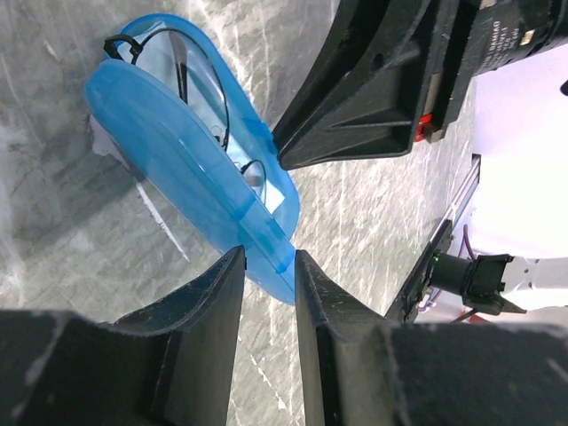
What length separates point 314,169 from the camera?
0.967 feet

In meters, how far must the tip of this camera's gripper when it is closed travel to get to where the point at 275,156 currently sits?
0.086

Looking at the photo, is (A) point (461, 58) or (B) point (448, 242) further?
(B) point (448, 242)

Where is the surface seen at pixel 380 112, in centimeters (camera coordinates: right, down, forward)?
(5.5, -5.8, 19.5)

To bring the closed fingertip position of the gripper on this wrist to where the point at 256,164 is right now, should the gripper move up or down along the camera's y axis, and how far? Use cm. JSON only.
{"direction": "up", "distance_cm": 4.8}

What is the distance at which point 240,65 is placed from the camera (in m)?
0.212

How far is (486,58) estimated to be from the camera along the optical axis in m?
0.183

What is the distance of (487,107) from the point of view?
0.647m

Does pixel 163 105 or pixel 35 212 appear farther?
pixel 35 212

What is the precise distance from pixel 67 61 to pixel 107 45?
18 mm

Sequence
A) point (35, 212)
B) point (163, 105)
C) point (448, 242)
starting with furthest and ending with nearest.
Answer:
point (448, 242)
point (35, 212)
point (163, 105)

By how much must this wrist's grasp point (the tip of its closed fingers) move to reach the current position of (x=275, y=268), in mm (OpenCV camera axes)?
(3, 7, 12)

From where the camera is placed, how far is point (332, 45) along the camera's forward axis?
0.637 feet

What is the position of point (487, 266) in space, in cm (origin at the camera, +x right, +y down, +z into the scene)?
(31.7, 8.0, 53.4)

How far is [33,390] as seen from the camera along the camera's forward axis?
0.099 feet

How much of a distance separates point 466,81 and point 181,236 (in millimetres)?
180

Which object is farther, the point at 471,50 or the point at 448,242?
the point at 448,242

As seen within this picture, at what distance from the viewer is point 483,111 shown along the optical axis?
658 millimetres

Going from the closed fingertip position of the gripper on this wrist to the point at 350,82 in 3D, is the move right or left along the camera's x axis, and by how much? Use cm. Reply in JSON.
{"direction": "right", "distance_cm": 4.0}

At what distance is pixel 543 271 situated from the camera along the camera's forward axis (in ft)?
1.492

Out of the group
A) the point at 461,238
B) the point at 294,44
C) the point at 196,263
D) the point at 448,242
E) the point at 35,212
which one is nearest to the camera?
the point at 35,212

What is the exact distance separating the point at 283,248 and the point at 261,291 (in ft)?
0.432

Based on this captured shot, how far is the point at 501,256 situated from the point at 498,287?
0.179ft

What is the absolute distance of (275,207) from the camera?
220mm

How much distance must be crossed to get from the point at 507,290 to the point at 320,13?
1.460ft

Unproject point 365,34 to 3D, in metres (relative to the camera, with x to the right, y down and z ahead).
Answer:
(0.046, -0.101, 0.192)

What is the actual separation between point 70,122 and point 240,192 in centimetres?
8.3
